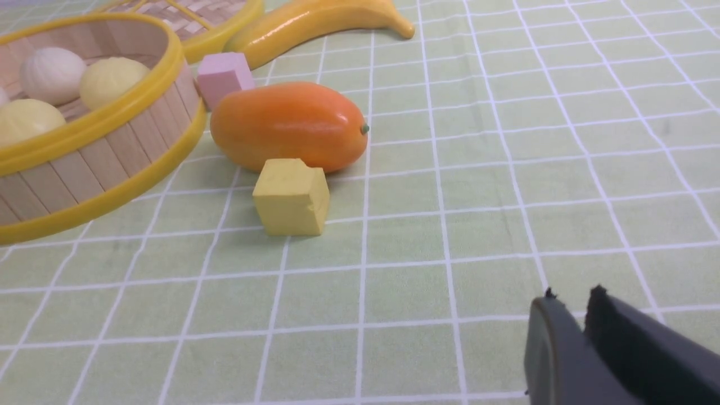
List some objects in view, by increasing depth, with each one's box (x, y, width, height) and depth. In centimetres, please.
yellow block: [253, 159, 77, 77]; 29.4 cm
orange papaya: [210, 82, 160, 91]; 31.6 cm
round wooden basket: [0, 13, 207, 232]; 33.4 cm
pale yellow ball: [0, 99, 66, 48]; 35.6 cm
pale yellow ball: [79, 57, 71, 53]; 38.2 cm
pink block: [197, 52, 58, 58]; 40.3 cm
white ball: [20, 47, 66, 59]; 40.9 cm

